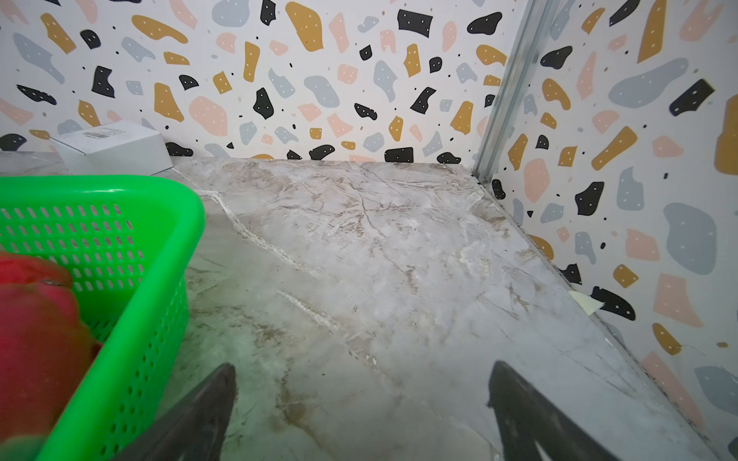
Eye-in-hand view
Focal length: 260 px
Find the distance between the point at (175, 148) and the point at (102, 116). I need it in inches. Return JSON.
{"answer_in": 4.2}

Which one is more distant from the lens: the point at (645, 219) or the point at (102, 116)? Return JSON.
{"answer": "point at (102, 116)"}

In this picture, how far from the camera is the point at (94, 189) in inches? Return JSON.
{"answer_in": 7.1}

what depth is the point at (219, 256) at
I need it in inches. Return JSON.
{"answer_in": 10.7}

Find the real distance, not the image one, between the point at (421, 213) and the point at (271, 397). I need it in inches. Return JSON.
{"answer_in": 10.5}

